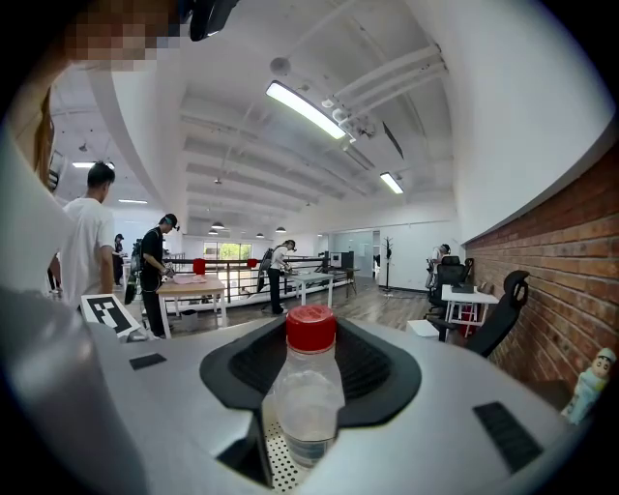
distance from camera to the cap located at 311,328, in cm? 8.8
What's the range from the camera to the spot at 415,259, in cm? 385.9
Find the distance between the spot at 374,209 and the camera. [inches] 192.9
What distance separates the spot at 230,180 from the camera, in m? 4.065
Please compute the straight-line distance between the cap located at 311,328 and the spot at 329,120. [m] 2.225
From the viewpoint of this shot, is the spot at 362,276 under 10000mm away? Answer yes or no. yes
